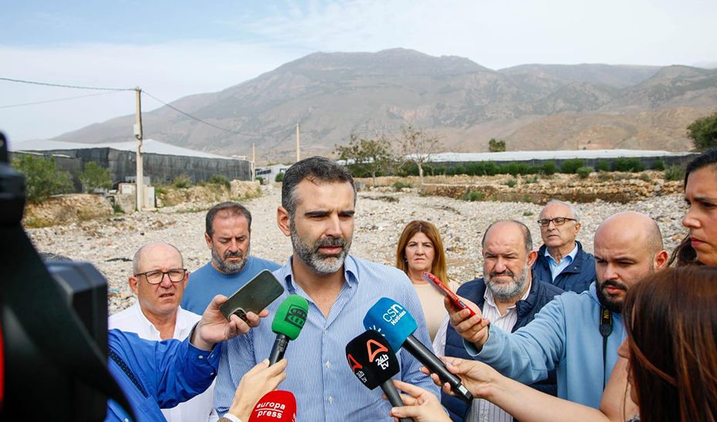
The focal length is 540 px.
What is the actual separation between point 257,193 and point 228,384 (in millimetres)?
37778

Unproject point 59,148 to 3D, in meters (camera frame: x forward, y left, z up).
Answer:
(37.16, 20.45, 4.30)

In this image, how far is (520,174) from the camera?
4819 cm

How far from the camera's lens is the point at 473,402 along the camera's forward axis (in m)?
3.06

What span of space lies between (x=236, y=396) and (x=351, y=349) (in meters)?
0.46

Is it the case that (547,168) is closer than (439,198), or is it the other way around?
(439,198)

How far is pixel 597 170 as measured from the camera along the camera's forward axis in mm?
47219

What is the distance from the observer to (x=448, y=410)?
3295 millimetres

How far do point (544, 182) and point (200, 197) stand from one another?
23.0 meters

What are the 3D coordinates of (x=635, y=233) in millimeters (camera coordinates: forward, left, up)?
(2615, -1335, -110)

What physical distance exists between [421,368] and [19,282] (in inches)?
66.5

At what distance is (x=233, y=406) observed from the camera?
1.89 metres

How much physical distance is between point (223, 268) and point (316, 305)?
2366 millimetres

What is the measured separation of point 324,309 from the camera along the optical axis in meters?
2.48

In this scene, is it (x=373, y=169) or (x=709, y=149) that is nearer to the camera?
(x=709, y=149)

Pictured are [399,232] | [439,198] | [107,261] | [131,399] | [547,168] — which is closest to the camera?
[131,399]

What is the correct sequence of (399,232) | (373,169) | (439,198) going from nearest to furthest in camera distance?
(399,232), (439,198), (373,169)

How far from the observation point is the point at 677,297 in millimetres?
1459

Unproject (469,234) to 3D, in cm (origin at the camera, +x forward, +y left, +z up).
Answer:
(1659, -338, -72)

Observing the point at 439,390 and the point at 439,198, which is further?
the point at 439,198

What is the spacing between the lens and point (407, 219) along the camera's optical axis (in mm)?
21984

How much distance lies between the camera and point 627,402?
1950 millimetres

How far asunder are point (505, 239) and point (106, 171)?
27.6 m
